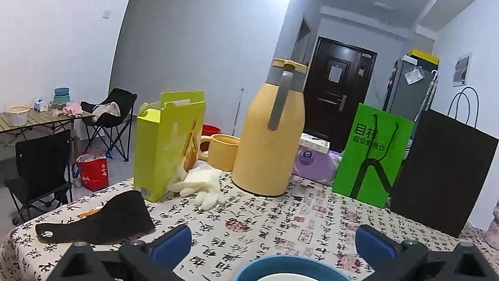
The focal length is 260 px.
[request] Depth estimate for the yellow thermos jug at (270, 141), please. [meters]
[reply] Roughly 0.580 m.
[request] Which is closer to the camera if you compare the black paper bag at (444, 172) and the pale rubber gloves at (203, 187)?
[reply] The pale rubber gloves is closer to the camera.
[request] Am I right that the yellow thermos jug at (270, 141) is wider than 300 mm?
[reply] no
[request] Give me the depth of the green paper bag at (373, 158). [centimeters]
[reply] The green paper bag at (373, 158) sits about 72.7 cm away.
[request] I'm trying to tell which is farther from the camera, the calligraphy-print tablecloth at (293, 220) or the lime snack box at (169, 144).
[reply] The farther one is the calligraphy-print tablecloth.
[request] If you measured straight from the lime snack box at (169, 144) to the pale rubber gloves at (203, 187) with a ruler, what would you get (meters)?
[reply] Approximately 0.123 m.
